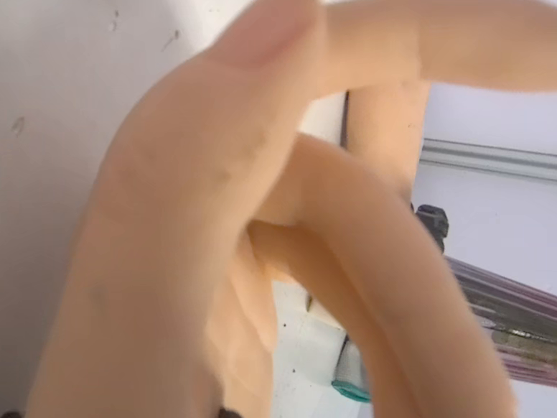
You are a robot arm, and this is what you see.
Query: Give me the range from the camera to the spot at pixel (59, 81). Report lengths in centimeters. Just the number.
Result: 8.9
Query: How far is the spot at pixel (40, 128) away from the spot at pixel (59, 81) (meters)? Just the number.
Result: 0.010
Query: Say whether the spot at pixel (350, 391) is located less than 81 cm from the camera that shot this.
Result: Yes
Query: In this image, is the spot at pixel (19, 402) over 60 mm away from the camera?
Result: Yes
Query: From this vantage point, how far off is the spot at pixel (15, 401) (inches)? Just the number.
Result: 3.8
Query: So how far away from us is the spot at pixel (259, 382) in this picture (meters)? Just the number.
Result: 0.131
